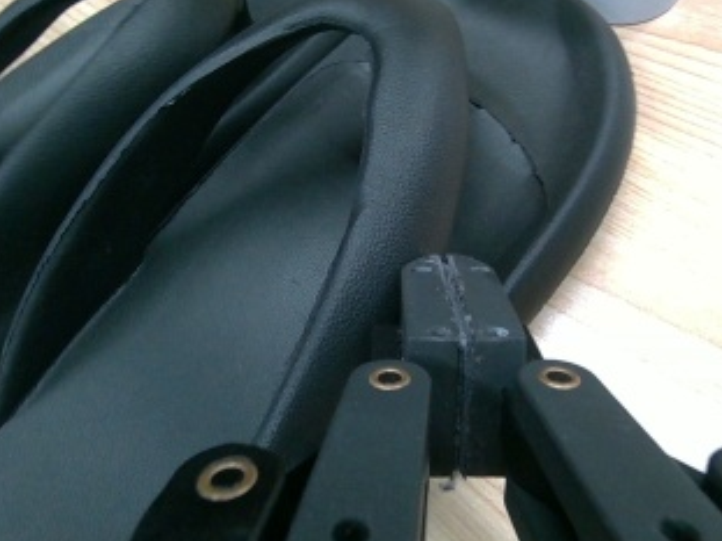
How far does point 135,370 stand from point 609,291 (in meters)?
0.151

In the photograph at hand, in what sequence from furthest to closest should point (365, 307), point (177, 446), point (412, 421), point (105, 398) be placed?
point (105, 398), point (177, 446), point (365, 307), point (412, 421)

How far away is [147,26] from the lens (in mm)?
161

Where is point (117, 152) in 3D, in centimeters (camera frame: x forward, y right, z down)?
(16.6, -7.7, -3.7)

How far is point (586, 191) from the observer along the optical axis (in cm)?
14.1

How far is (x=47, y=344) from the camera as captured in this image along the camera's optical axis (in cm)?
17.7

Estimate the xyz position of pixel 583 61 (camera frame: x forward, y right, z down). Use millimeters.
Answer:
(166, 76, -71)

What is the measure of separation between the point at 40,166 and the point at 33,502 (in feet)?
0.326

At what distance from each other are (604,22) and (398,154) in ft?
0.373

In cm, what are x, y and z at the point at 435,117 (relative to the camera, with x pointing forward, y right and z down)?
(11.7, 1.7, -3.6)

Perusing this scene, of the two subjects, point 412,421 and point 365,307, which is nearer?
point 412,421

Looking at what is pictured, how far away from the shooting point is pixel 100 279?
180 mm

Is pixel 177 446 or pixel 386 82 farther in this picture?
pixel 177 446

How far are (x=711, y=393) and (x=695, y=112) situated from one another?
0.315 feet

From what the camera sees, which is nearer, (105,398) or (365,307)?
(365,307)

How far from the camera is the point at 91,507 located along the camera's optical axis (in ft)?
0.469

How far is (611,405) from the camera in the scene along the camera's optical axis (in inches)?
2.47

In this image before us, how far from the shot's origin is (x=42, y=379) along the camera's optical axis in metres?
0.178

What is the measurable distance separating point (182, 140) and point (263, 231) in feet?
0.130

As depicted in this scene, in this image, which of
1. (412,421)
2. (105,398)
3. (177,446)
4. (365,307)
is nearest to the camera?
(412,421)

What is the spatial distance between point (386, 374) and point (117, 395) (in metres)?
0.128

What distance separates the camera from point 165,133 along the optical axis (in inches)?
6.62

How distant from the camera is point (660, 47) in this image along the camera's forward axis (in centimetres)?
17.7
